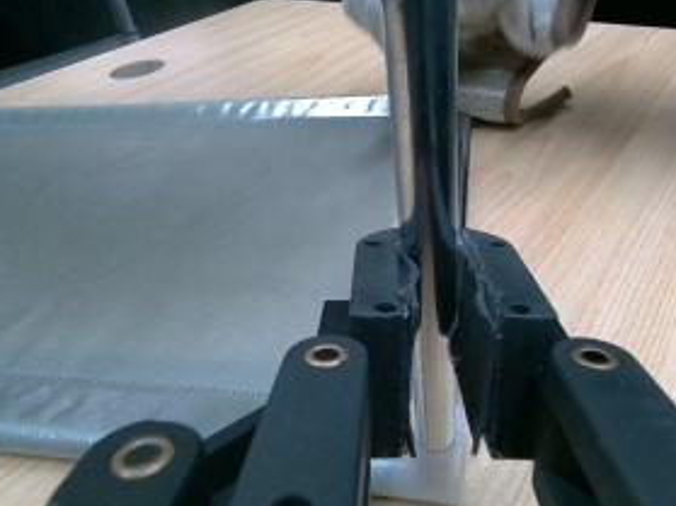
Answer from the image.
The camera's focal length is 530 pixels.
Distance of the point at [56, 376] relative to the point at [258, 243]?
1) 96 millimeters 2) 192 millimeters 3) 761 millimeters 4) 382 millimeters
1
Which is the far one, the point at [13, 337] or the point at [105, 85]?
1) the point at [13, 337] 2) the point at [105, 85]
2
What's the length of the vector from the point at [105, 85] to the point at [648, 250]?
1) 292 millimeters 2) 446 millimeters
2
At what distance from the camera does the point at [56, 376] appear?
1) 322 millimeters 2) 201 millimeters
2
